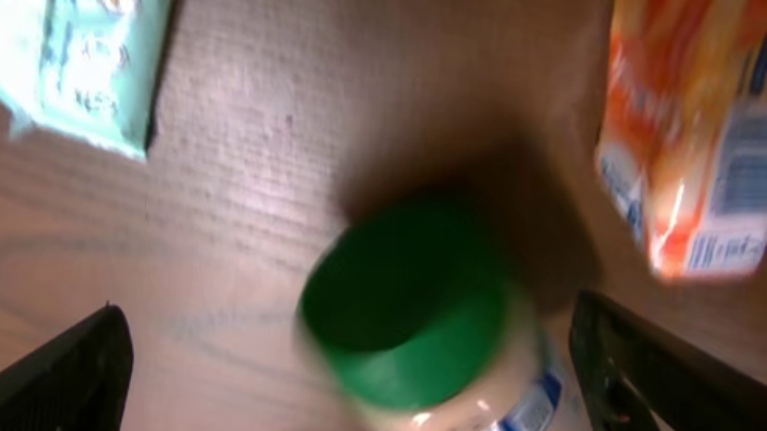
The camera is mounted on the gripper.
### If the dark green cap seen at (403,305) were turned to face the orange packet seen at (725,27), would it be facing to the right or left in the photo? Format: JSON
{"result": "right"}

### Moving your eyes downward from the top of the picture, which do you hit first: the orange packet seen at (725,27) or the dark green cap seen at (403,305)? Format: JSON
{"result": "the orange packet"}

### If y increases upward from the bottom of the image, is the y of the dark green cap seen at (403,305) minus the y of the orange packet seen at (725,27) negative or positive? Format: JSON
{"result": "negative"}

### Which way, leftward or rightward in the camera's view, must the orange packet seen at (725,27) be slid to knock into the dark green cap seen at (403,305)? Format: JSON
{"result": "leftward"}

